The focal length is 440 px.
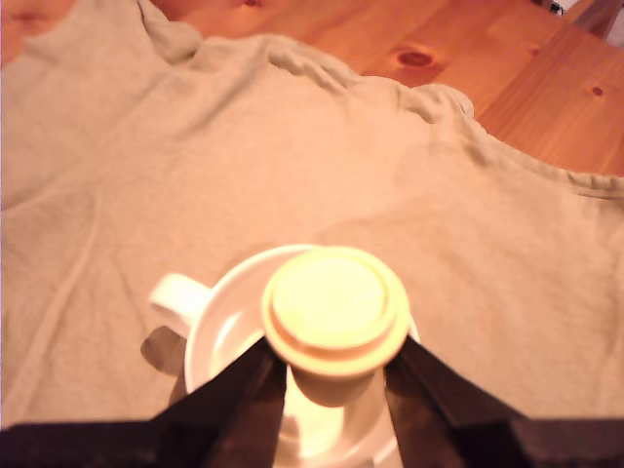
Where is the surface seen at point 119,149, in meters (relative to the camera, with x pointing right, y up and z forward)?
(-0.122, 0.055, 0.276)

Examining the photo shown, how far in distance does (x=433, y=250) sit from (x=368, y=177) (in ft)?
0.207

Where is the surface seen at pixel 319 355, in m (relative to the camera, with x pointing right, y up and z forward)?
(0.001, -0.027, 0.100)

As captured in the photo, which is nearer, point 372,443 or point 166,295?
point 372,443

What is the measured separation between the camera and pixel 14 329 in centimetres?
21.9

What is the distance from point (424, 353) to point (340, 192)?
18.6 cm

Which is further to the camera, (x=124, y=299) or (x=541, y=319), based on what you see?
(x=541, y=319)

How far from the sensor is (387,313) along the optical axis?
104mm

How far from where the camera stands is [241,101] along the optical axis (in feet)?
1.008

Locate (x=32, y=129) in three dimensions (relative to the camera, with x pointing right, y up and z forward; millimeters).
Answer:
(-176, 68, 276)

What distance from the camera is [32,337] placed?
0.218 meters

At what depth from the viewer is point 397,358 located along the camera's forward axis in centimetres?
10.4

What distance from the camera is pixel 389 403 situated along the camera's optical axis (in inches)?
4.42

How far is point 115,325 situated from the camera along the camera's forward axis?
225mm

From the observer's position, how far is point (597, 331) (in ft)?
0.832

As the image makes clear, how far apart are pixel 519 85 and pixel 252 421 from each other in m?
0.360

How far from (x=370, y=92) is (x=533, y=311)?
0.595 ft

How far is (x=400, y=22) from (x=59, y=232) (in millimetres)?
313

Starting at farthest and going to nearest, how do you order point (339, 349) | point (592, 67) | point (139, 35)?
point (592, 67), point (139, 35), point (339, 349)

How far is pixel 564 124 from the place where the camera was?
341 millimetres

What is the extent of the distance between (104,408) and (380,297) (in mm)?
164

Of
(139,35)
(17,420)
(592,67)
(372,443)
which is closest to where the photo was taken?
(372,443)

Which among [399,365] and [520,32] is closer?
[399,365]
